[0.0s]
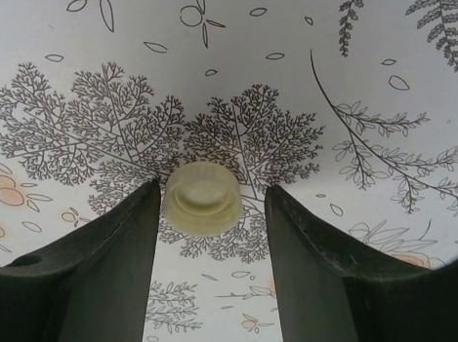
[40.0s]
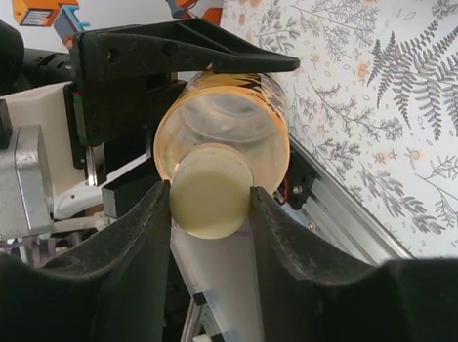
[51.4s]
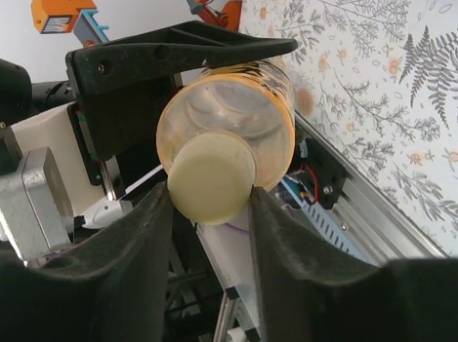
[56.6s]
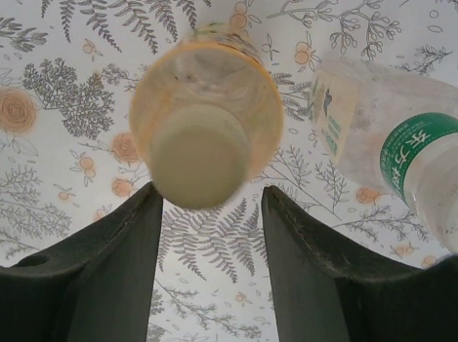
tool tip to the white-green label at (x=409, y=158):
3.1 in
